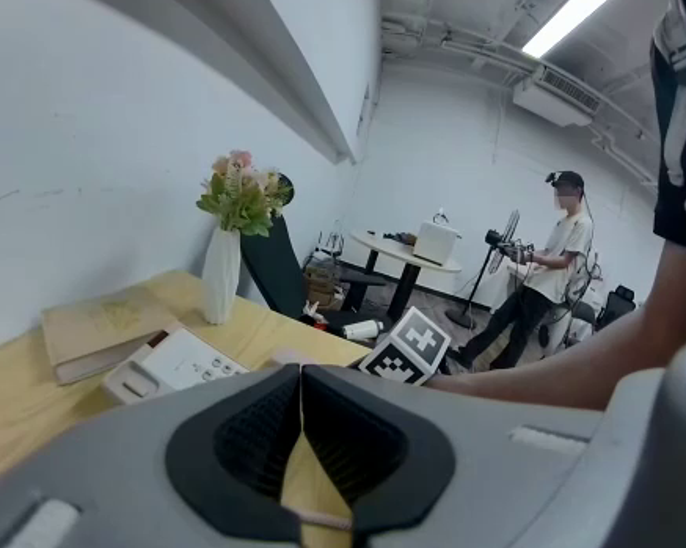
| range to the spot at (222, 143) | 0.62 m |
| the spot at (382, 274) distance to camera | 3.53 m |
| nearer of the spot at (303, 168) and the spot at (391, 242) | the spot at (303, 168) |
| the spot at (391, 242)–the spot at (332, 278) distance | 0.68 m |
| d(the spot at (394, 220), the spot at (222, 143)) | 3.01 m |
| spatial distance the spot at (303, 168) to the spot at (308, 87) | 0.66 m |
